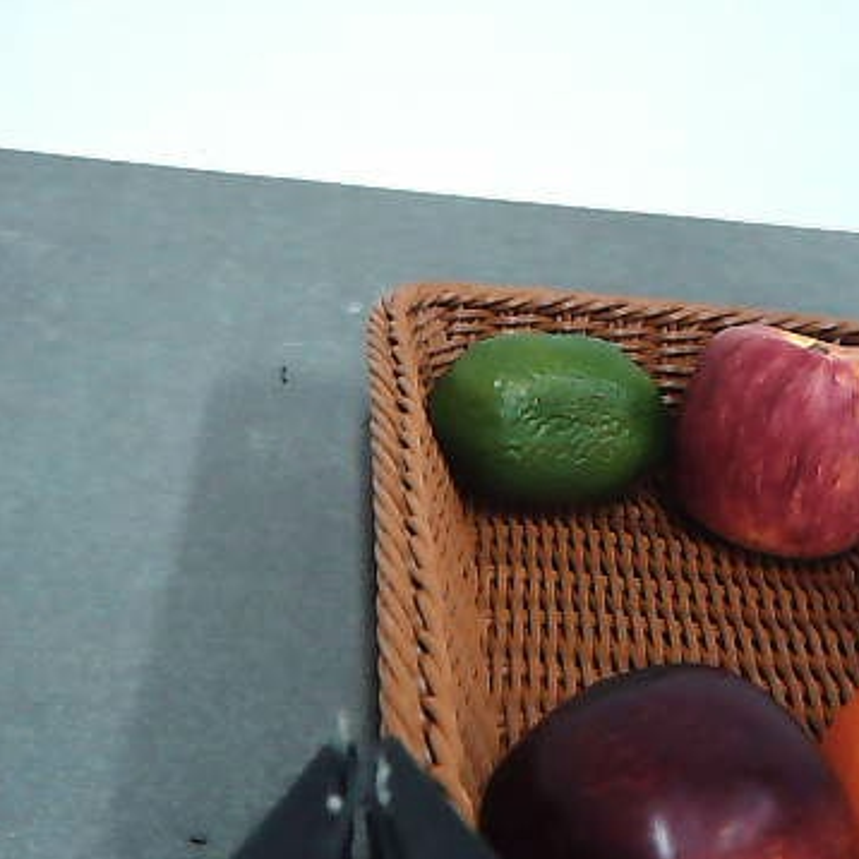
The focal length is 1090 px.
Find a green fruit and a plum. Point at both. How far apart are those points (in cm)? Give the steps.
Green fruit: pixel (545, 416), depth ≈ 34.3 cm
Plum: pixel (663, 812), depth ≈ 19.3 cm
Difference across the image ≈ 8.3 cm
Depth difference = 34.3 - 19.3 = 15.0 cm
Distance = √(difference across the image² + depth difference²) = √(8.3² + 15.0²) = 17.1 cm
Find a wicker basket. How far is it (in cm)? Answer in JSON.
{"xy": [418, 572], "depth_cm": 24.5}
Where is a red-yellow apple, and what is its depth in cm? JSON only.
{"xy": [797, 440], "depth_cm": 32.5}
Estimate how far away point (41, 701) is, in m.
0.29
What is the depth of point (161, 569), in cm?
34.6
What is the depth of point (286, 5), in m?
0.65
